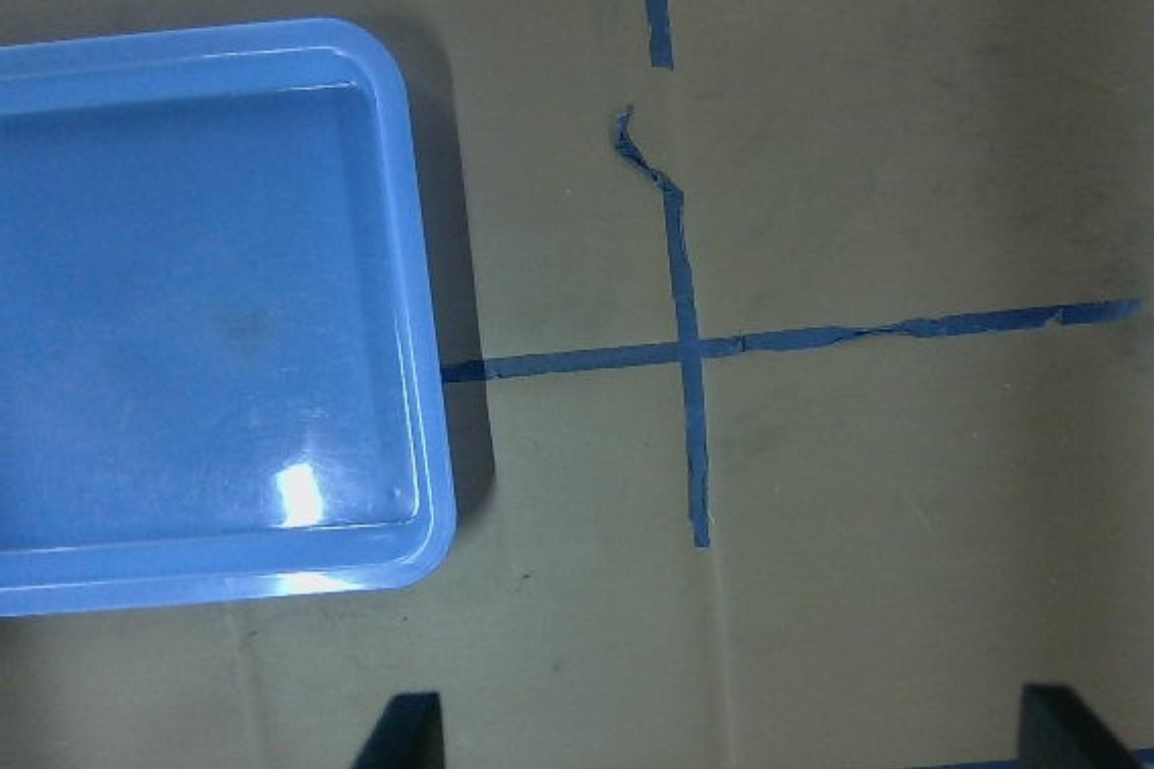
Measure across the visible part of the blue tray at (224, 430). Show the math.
Real size: about 26.6 cm
Edges: (185, 32), (230, 599)
Size in pixels = sqrt((230 - 185)^2 + (599 - 32)^2) = 569 px
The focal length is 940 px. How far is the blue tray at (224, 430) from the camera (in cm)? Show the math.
Depth = focal length * real size / size in pixels = 940 * 26.6 / 569 = 43.9 cm
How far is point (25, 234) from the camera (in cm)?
45.7
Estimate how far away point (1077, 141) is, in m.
0.44
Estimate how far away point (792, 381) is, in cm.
46.3
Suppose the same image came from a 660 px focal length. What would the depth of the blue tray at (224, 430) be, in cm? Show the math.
Depth = focal length * real size / size in pixels = 660 * 26.6 / 569 = 30.9 cm
